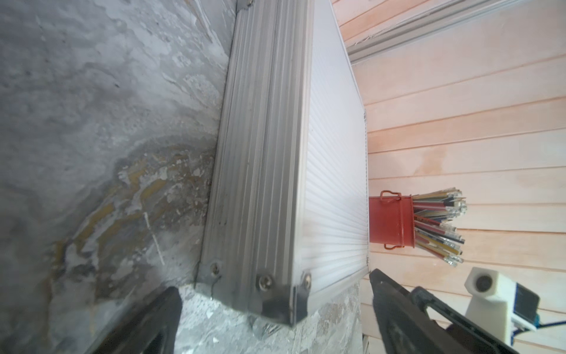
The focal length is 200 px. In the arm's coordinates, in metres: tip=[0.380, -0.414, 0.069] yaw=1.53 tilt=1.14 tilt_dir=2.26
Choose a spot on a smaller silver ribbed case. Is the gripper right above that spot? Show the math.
Smaller silver ribbed case: pixel (266, 154)
Going straight down, the gripper lands at: (278, 293)
Error right in the image ≈ -0.007 m
Error up in the image ≈ 0.065 m
Image right, in the arm's axes = (cos(yaw), sin(yaw)) = (cos(1.53), sin(1.53)) = (0.041, 0.999)
Image up, in the arm's axes = (-sin(yaw), cos(yaw)) = (-0.999, 0.041)
Move = error right × image right + error up × image up = -0.007 × (0.041, 0.999) + 0.065 × (-0.999, 0.041) = (-0.065, -0.004) m
Target = tip + move = (0.380, -0.414) + (-0.065, -0.004) = (0.315, -0.418) m
Distance to move = √((-0.065)² + (-0.004)²) = 0.065 m
Lined up (within 0.02 m)? 0.065 ≥ 0.02, so no
